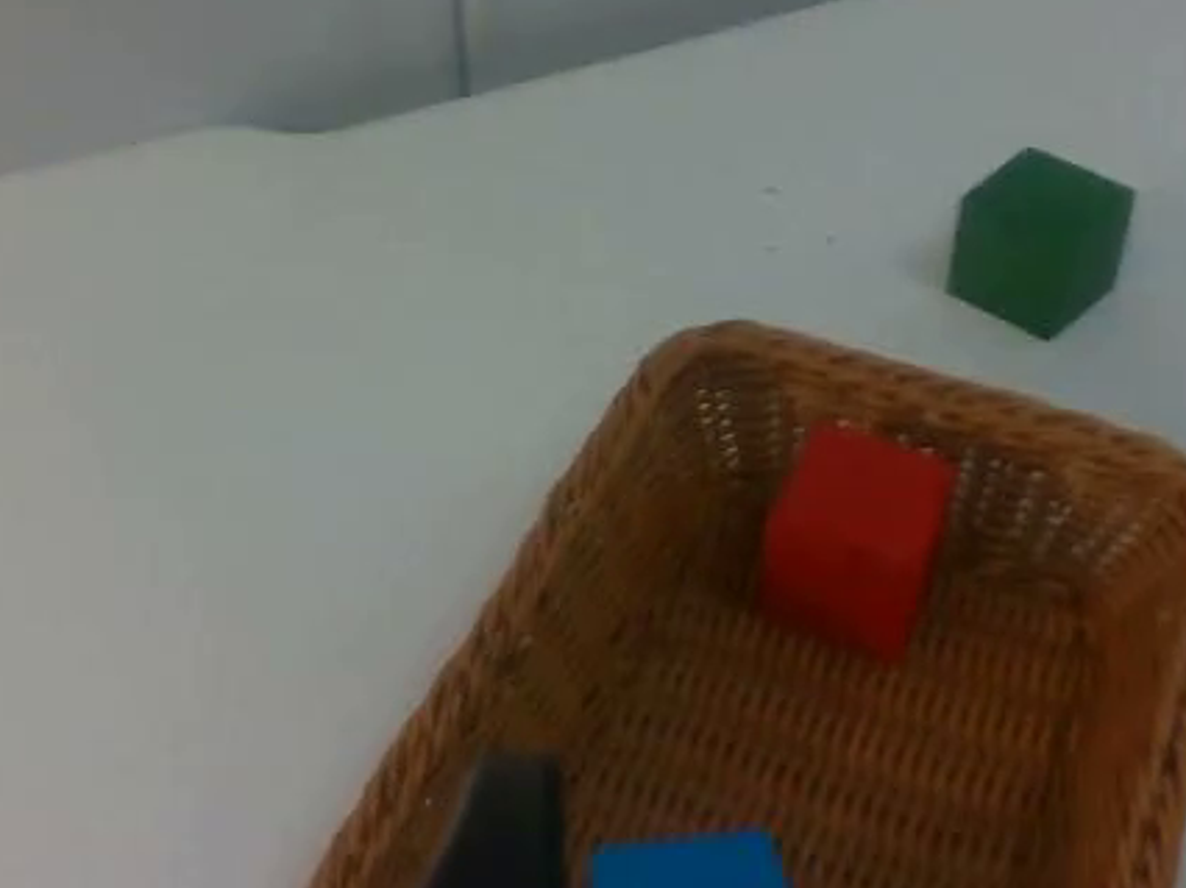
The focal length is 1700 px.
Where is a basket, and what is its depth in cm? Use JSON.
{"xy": [527, 588], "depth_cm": 51.7}
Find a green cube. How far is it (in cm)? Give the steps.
Position in the image: (1042, 243)
Edges: (960, 209), (1118, 278)
Size in pixels = sqrt((1118 - 960)^2 + (278 - 209)^2) = 172 px
Physical size ≈ 7.4 cm
Distance = focal length * physical size / size in pixels = 1700 * 7.4 / 172 = 73.1 cm
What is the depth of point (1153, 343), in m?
0.687
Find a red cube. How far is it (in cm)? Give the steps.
Position in the image: (856, 535)
Edges: (820, 635), (884, 436)
Size in pixels = sqrt((884 - 820)^2 + (635 - 436)^2) = 209 px
Physical size ≈ 6.8 cm
Distance = focal length * physical size / size in pixels = 1700 * 6.8 / 209 = 55.3 cm
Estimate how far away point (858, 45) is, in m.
0.866
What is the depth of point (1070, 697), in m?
0.547
